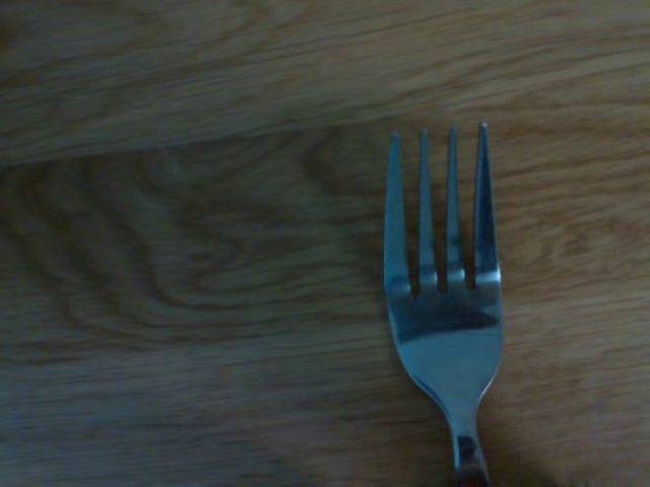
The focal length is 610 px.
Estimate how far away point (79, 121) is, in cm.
15.9
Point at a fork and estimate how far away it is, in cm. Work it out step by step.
Location: (448, 332)
Edges: (388, 313), (501, 303)
Size in pixels = sqrt((501 - 388)**2 + (313 - 303)**2) = 113 px
Actual size ~ 2.7 cm
Depth = focal length * actual size / size in pixels = 610 * 2.7 / 113 = 14.6 cm
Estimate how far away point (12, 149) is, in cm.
15.8
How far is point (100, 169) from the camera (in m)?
0.157
